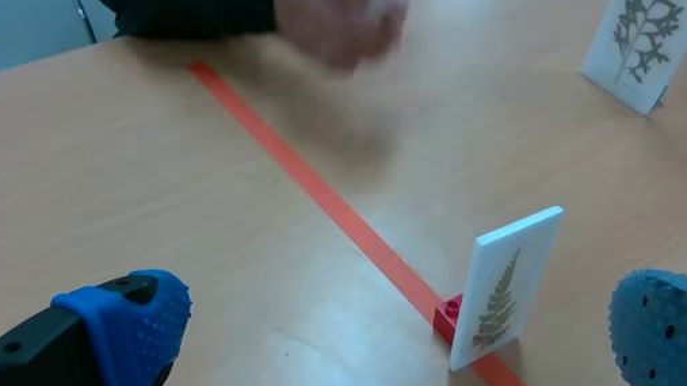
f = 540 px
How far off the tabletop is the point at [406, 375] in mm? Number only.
0
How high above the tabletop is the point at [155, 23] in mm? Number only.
24
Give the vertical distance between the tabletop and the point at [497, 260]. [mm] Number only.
87
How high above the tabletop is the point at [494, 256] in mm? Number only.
91
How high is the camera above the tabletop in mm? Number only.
300
